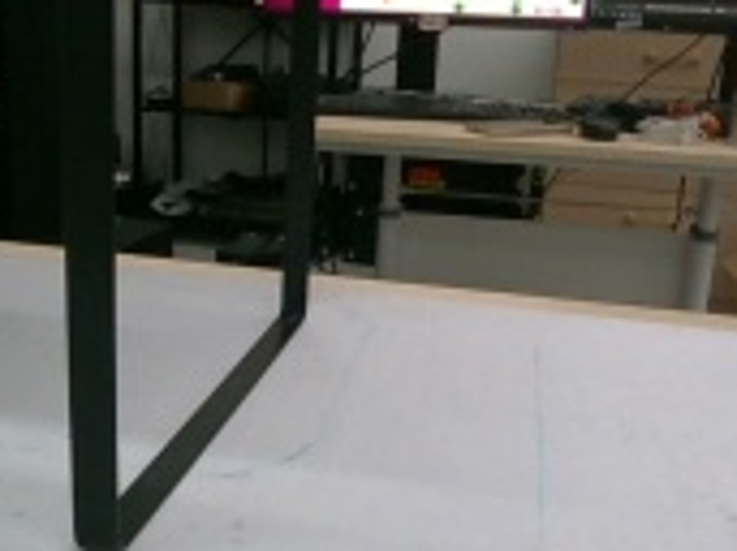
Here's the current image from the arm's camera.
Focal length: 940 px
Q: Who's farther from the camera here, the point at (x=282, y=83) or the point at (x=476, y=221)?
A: The point at (x=282, y=83).
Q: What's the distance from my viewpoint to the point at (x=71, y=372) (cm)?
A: Around 22 cm.
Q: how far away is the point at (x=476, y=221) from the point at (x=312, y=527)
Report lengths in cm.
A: Around 165 cm.
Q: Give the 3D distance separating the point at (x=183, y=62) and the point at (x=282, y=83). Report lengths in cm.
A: Around 54 cm.
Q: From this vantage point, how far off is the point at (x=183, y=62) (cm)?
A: Around 344 cm.
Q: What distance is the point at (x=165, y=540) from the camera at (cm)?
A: Around 24 cm.
